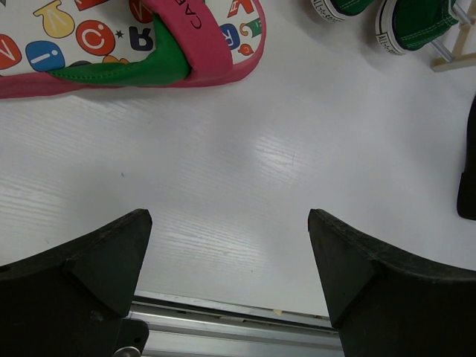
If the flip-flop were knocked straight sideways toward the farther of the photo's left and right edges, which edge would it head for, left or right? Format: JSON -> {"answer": "right"}
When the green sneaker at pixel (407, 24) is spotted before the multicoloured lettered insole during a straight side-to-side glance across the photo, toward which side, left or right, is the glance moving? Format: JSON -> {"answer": "left"}
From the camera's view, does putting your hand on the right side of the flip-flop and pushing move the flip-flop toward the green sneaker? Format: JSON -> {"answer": "no"}
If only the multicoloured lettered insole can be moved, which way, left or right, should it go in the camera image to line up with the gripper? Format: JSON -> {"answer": "right"}
